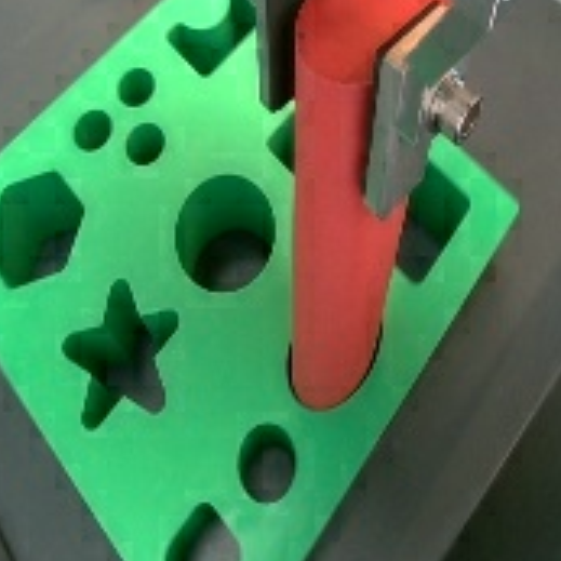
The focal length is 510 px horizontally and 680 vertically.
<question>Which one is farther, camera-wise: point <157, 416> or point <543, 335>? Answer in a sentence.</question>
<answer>The farther one is point <543, 335>.</answer>
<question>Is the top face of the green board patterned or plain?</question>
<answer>It is a plain, solid green with no printed pattern, broken only by the cut-out holes.</answer>
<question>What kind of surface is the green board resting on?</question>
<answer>A plain dark grey surface</answer>
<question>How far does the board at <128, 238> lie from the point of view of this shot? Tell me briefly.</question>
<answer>About 26.9 cm.</answer>
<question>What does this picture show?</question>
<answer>A gripper holds a red cylindrical piece in an opening of a green board that has holes of various shapes, including a star and circles.</answer>
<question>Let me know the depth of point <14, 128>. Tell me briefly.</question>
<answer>35.2 cm or so.</answer>
